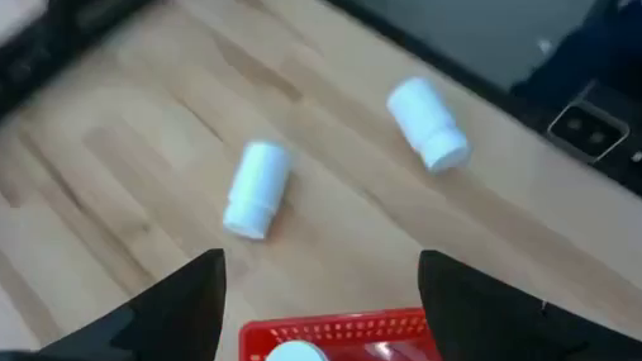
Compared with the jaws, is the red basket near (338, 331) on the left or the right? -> The answer is right.
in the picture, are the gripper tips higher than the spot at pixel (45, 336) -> Yes.
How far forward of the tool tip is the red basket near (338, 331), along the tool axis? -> The red basket near (338, 331) is 12.5 cm ahead.
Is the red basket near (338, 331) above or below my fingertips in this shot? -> In the shot, the red basket near (338, 331) is below the fingertips.
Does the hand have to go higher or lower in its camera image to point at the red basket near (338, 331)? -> Looks like down.
